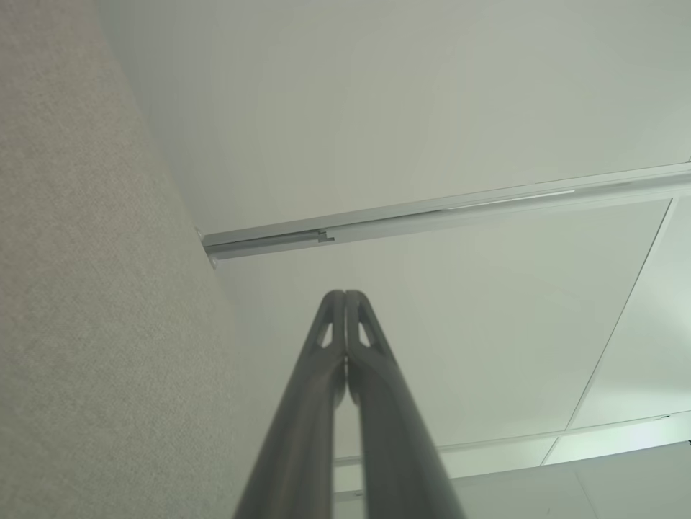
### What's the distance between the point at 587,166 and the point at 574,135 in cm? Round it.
8

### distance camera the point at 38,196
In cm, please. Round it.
18

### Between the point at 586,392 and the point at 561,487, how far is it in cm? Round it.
38

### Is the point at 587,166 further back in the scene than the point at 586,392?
nope

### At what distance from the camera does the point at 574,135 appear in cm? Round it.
67

